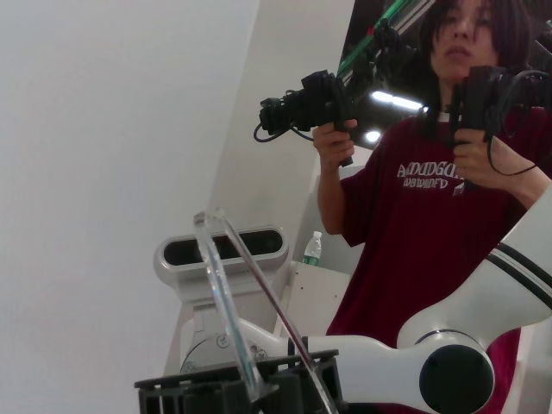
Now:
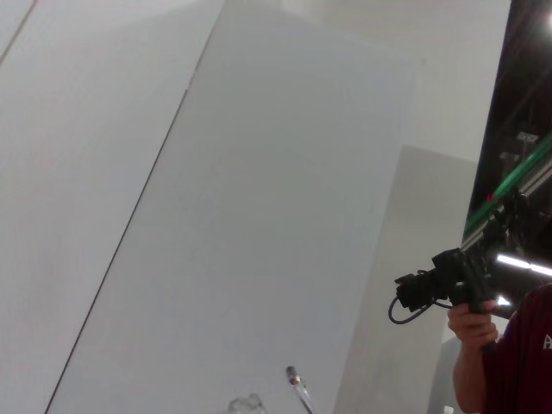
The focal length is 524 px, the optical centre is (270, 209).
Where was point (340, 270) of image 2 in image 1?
[202, 110]
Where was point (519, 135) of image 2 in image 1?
out of view
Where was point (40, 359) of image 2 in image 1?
out of view
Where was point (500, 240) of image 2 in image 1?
[368, 77]
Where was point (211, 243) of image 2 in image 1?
[53, 81]
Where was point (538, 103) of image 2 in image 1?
out of view
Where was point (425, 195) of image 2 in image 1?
[303, 28]
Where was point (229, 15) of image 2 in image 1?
out of view
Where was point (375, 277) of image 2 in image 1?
[252, 115]
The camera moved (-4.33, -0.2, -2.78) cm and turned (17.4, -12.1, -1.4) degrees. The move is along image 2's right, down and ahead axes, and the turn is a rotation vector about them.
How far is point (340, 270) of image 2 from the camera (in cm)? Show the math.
Match in image 1: (202, 110)
Lens distortion: small
Without the rotation = (202, 110) rotated by (-17.4, 12.1, 1.4) degrees = (315, 271)
Disparity in x = 315 - 340 = -25 px
Pixels from centre = 315 - 270 = 45 px
Depth = (focal length * move right - pixels from centre * move ahead) / disparity = (524 * (-4.33) - 45 * (-2.78)) / (-25) = (-2268.92 - (-125.1)) / (-25) = -2143.82 / (-25) = 85.8 cm
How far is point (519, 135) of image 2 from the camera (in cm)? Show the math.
Match in image 1: out of view, so can't triangulate
Estimated depth ≈ 587.6 cm
